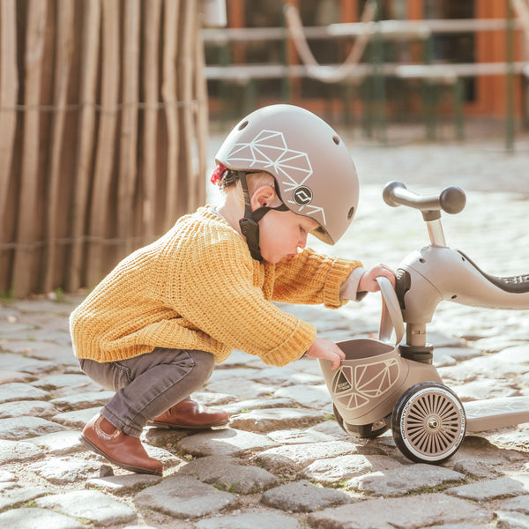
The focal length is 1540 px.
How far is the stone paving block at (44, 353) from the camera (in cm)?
635.0
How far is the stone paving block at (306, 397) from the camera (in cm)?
539.6
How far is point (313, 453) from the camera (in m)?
4.414
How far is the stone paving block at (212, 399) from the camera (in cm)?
535.3
